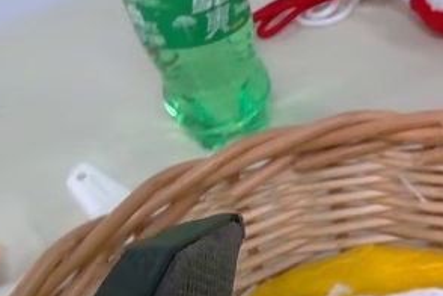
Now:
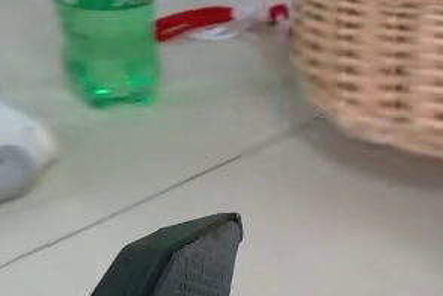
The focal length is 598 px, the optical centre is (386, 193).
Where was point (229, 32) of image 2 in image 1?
[342, 10]
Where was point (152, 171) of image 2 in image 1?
hidden
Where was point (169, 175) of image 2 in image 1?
hidden
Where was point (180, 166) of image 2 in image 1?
hidden
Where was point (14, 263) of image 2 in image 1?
out of view
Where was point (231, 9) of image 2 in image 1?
out of view
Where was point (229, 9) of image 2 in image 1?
out of view
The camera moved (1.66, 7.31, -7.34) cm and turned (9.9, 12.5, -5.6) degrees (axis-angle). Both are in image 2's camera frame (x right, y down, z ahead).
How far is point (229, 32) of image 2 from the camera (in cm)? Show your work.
Match in image 1: (342, 10)
Lens distortion: small
Corrected for the turn = (342, 10) rotated by (-9.9, -12.5, 5.6) degrees = (224, 104)
Disparity in y = 104 − 32 = 72 px
Pixels from centre = 104 − 193 = -89 px
Depth = (focal length × move down − pixels from centre × move ahead) ÷ disparity = (598 × 7.31 − (-89) × (-7.34)) ÷ 72 = (4371.38 − 653.26) ÷ 72 = 3718.12 ÷ 72 = 51.6 cm
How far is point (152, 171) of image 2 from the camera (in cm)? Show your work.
Match in image 1: hidden, so can't triangulate
Depth by eye ≈ 33.9 cm
